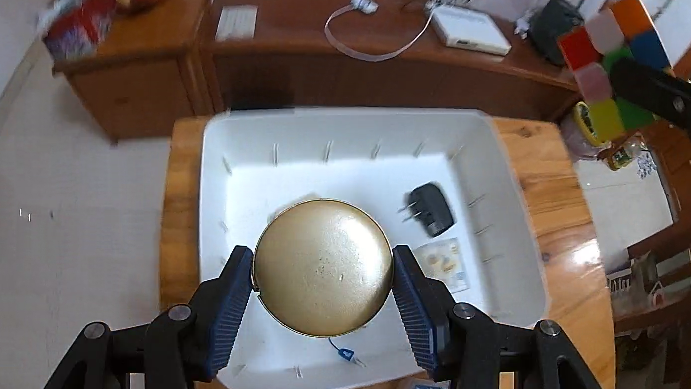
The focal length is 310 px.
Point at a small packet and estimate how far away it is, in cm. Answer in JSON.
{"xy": [443, 265], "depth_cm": 27.9}
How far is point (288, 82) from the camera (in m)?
1.015
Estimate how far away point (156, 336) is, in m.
0.062
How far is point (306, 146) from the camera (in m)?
0.322
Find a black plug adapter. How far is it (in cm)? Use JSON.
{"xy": [430, 210], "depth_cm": 31.1}
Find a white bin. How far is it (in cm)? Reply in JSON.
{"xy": [502, 163], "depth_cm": 28.7}
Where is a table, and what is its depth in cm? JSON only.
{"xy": [562, 220], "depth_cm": 35.5}
